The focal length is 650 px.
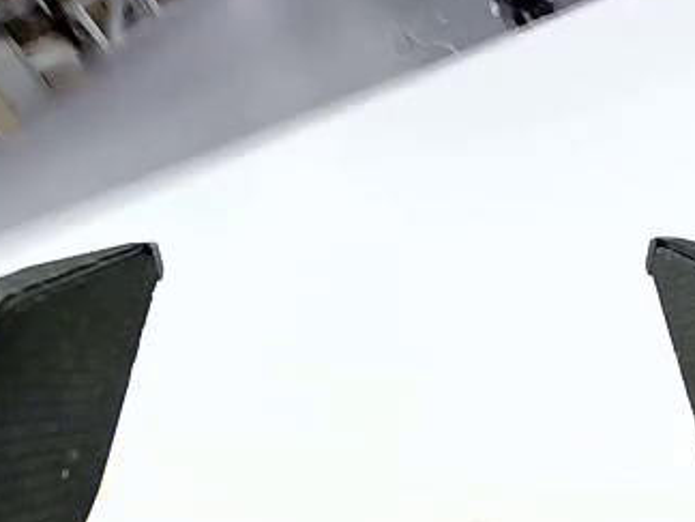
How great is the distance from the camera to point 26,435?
72mm

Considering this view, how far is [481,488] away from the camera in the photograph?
200 mm

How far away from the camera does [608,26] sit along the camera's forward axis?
0.395 meters

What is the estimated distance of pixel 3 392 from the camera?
69 millimetres

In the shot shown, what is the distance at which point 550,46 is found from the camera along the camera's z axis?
0.411 meters

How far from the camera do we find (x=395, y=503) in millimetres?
209
